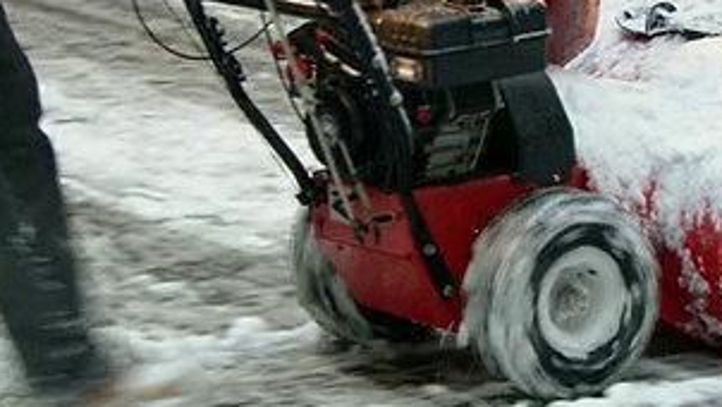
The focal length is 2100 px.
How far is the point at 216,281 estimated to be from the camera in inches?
209

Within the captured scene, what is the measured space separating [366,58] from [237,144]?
2561 mm

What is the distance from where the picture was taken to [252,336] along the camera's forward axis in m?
4.87

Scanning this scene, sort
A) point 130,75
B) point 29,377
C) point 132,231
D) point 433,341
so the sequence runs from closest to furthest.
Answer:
point 29,377 → point 433,341 → point 132,231 → point 130,75

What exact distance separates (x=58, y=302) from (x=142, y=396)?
40 cm

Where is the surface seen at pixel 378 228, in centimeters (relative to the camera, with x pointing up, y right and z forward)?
(-5, 4, 429)

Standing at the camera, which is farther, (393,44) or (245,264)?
(245,264)

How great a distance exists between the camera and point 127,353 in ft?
15.4

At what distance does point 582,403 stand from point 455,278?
1.19ft

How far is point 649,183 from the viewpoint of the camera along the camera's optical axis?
447 centimetres

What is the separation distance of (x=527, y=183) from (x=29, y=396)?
1.11m

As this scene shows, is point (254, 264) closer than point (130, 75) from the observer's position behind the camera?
Yes

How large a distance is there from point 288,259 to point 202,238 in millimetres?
348

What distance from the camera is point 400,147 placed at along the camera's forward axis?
161 inches

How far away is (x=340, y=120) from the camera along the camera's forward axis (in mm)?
4207

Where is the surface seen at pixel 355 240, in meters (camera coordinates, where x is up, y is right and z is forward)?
(-0.08, -0.01, 4.36)

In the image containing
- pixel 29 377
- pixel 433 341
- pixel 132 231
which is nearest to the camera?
pixel 29 377

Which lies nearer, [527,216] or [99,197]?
[527,216]

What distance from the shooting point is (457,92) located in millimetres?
4236

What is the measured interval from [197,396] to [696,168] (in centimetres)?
115

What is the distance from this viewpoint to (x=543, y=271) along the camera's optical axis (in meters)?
4.20

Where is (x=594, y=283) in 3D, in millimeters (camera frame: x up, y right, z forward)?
(-163, 474, 4312)

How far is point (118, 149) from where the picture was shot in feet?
21.4
